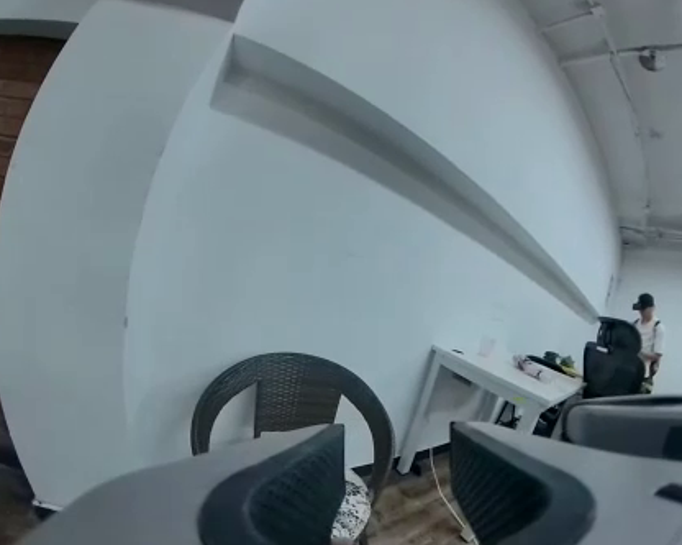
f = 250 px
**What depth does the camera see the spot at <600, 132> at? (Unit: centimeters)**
147.9 cm from the camera.

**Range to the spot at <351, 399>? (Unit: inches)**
Roughly 29.6 in from the viewpoint.

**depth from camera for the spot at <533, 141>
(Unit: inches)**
It's 41.6 in away.

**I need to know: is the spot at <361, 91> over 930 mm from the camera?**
No.

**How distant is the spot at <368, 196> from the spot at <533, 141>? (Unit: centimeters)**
Roughly 108.0 cm in a straight line.

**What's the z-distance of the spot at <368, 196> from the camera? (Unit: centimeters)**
Maybe 88.3 cm.

